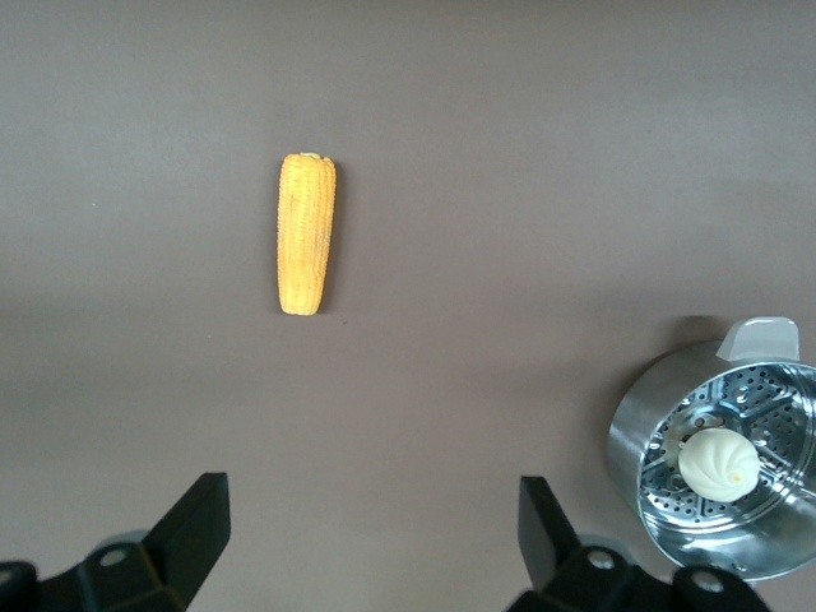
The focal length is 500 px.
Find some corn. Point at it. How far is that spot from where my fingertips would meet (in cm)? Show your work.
Where the fingertips would meet: pixel (378, 487), depth ≈ 16.4 cm
Corn: pixel (307, 172), depth ≈ 45.3 cm
Ahead = object depth - fingertip depth = 45.3 - 16.4 = 28.9 cm
Right of the fingertips ≈ -8.4 cm
Down from the fingertips ≈ -18.4 cm
Total distance = √(ahead² + right² + down²) = √(28.9² + (-8.4)² + (-18.4)²) = 35.3 cm
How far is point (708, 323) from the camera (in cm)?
52.8
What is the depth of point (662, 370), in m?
0.512
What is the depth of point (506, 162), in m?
0.490
